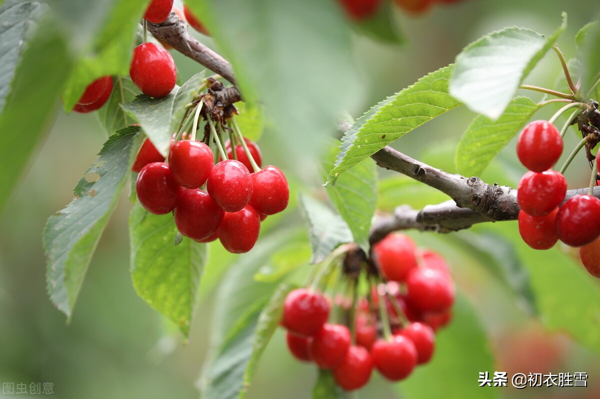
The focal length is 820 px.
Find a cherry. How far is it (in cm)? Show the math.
Position in the image: (153, 70)
Opposite edges: (142, 43), (164, 96)
Apparent span = √((164 - 142)² + (96 - 43)²) = 57 px
Real span ≈ 1.8 cm
Depth = focal length × real span / apparent span = 820 × 1.8 / 57 = 25.9 cm
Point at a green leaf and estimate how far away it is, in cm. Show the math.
Position in the image: (84, 220)
Opposite edges: (52, 301), (129, 126)
Apparent span = √((129 - 52)² + (301 - 126)²) = 191 px
Real span ≈ 5.6 cm
Depth = focal length × real span / apparent span = 820 × 5.6 / 191 = 24.0 cm
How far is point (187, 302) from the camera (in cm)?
32.3
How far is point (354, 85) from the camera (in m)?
0.181
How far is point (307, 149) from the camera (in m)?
0.170
